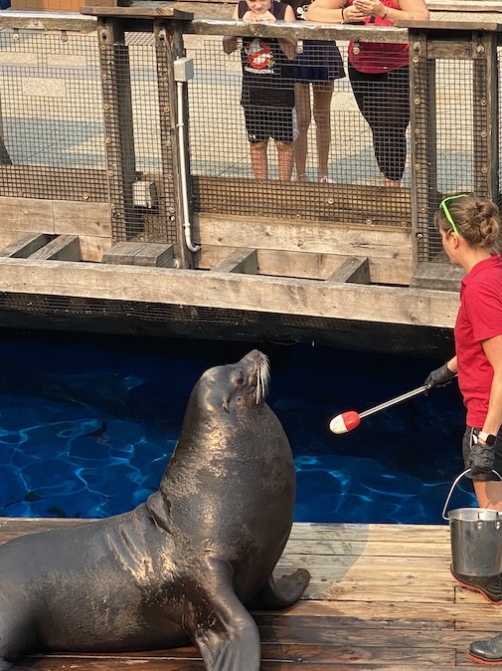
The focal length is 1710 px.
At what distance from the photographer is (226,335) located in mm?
10180

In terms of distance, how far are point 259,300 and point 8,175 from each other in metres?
1.71

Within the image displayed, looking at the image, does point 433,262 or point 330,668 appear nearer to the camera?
point 330,668

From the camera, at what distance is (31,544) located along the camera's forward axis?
21.2 ft

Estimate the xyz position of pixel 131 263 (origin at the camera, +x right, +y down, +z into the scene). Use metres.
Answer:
(-0.64, -0.39, 9.22)

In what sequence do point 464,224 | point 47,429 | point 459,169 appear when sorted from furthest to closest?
point 47,429 > point 459,169 > point 464,224

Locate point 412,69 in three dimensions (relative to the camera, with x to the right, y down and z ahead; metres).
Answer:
(0.80, -1.32, 8.44)

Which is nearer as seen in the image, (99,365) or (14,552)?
(14,552)

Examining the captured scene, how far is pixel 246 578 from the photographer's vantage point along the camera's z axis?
21.1ft

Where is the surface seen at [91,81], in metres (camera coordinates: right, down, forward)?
(-0.85, -1.35, 9.09)

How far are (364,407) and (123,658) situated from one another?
406 cm

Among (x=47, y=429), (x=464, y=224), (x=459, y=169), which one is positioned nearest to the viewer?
(x=464, y=224)

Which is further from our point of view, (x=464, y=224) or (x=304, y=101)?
(x=304, y=101)

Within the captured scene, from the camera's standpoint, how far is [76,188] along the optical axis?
31.3 ft

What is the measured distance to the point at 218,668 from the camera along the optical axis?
6.17 metres

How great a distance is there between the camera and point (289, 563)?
7.16 meters

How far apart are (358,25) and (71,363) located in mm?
3467

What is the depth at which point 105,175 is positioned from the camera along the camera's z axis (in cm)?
944

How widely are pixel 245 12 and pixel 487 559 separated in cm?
378

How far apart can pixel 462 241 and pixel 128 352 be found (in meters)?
5.10

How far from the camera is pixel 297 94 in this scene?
28.8ft

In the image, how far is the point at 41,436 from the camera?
33.4ft

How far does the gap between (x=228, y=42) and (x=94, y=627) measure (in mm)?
3582
